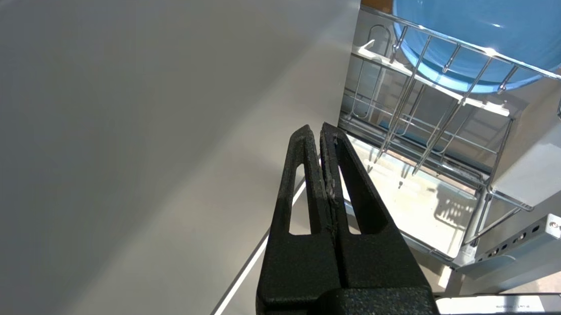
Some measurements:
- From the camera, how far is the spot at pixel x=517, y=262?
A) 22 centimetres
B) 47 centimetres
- B
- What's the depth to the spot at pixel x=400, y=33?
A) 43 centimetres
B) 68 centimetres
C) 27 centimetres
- A
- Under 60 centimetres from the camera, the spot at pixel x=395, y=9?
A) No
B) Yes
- B
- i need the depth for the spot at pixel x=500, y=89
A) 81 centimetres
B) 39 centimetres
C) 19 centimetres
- B
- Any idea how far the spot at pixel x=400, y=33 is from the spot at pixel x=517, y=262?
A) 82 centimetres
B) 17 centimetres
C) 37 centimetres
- C
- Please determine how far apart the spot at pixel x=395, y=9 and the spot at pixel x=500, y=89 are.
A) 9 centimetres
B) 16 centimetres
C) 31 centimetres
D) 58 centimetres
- B
